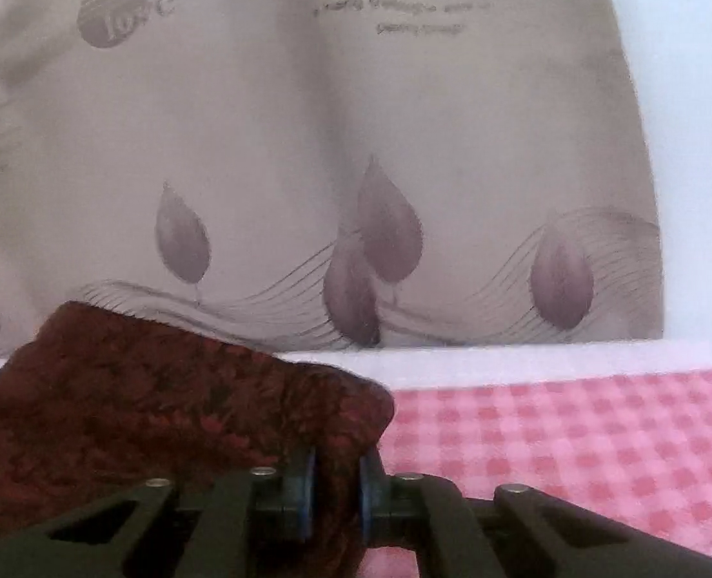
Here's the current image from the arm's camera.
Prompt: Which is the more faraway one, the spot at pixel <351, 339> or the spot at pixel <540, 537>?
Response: spot at pixel <351, 339>

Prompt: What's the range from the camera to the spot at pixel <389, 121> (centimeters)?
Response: 30.9

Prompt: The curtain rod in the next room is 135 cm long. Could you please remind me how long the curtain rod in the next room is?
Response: 135 cm

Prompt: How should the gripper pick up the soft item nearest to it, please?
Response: Pinch a fold gently, then lift slowly

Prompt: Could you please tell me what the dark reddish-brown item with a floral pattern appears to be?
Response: A piece of patterned fabric

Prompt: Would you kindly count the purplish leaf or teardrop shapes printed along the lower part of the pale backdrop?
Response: Four

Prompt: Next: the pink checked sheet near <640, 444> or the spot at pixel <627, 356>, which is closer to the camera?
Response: pink checked sheet near <640, 444>

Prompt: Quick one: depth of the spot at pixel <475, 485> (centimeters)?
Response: 23.0

